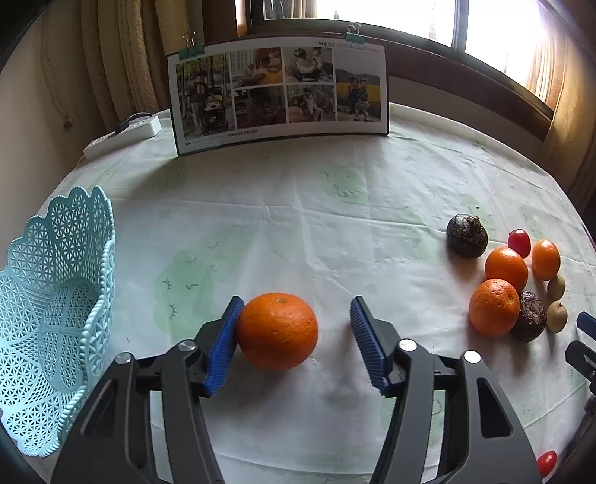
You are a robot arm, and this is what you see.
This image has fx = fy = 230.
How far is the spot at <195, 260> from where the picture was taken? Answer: Roughly 15 cm
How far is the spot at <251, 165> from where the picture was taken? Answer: Roughly 23 cm
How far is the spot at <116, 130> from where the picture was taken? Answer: Roughly 29 cm
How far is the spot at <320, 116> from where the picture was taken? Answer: Roughly 26 cm
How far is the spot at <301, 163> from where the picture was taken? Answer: Roughly 23 cm
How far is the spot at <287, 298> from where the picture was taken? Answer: Roughly 10 cm
